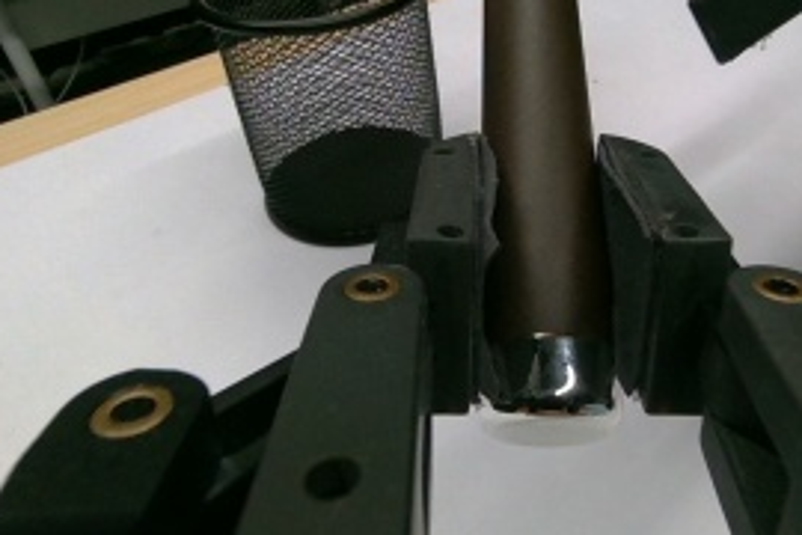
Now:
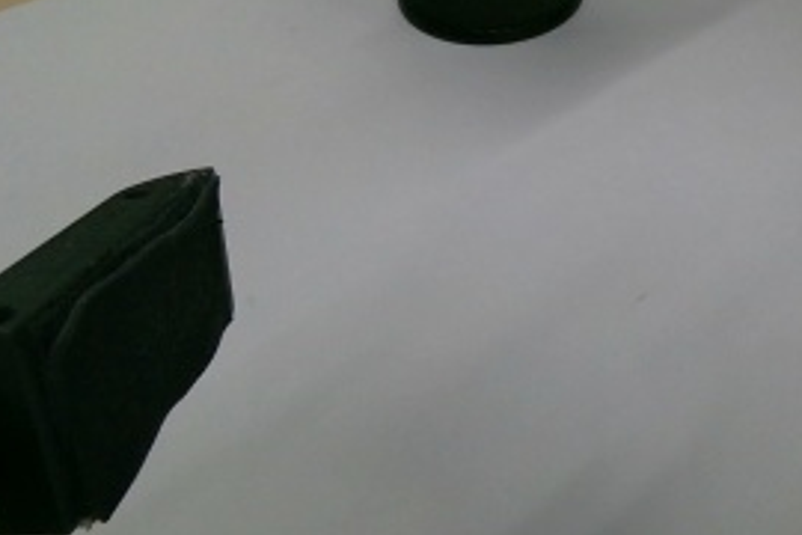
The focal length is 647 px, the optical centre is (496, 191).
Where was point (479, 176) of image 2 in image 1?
hidden
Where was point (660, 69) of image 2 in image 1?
hidden
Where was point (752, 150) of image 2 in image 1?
hidden
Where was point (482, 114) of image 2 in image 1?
hidden
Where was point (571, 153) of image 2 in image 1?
hidden
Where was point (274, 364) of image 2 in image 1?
out of view
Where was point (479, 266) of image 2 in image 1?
hidden
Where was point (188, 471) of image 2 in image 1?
out of view
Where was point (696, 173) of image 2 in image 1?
hidden
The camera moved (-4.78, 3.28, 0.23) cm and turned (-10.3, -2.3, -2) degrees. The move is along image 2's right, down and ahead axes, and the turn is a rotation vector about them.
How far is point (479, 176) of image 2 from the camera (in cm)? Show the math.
Same point in image 1: hidden, so can't triangulate
Depth ≈ 21.7 cm
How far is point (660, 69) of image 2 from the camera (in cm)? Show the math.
Same point in image 1: hidden, so can't triangulate
Depth ≈ 25.1 cm
